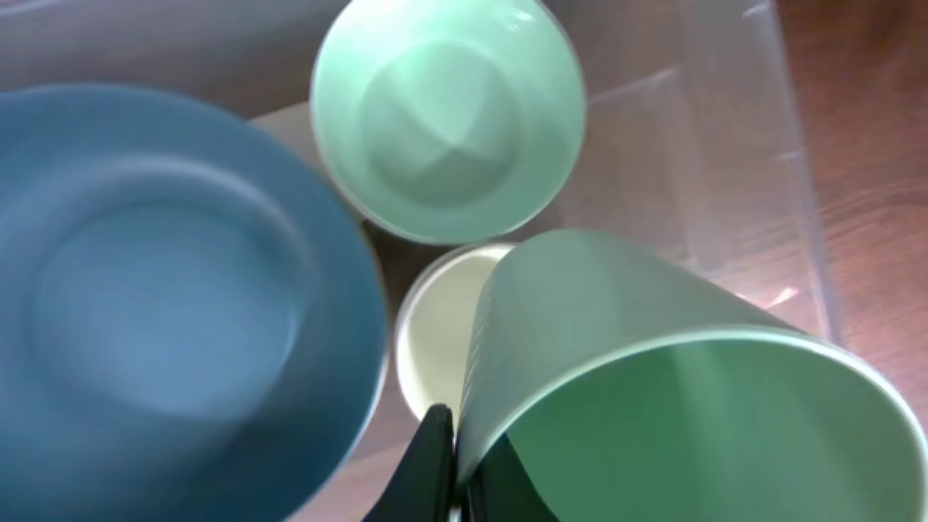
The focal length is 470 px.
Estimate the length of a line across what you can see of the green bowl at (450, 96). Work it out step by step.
Physical size ≈ 12.4 cm
Edges: (313, 121), (583, 121)
Size in pixels = 583 − 313 = 270 px
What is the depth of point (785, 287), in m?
0.32
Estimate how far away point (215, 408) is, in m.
0.24
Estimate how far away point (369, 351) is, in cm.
22.3
